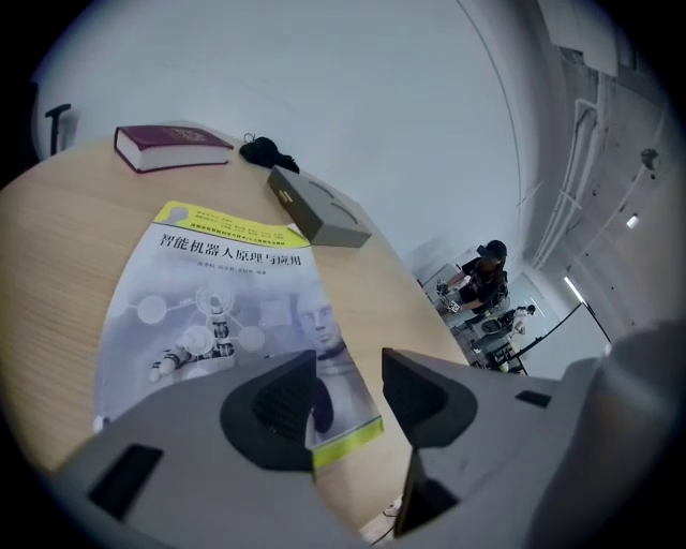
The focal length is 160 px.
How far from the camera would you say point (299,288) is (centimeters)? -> 18.1 centimeters
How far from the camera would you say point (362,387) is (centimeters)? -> 14.7 centimeters
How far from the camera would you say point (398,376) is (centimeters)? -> 7.5 centimeters
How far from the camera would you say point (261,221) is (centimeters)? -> 24.0 centimeters
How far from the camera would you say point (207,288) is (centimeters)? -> 11.0 centimeters
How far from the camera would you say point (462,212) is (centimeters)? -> 129.1 centimeters
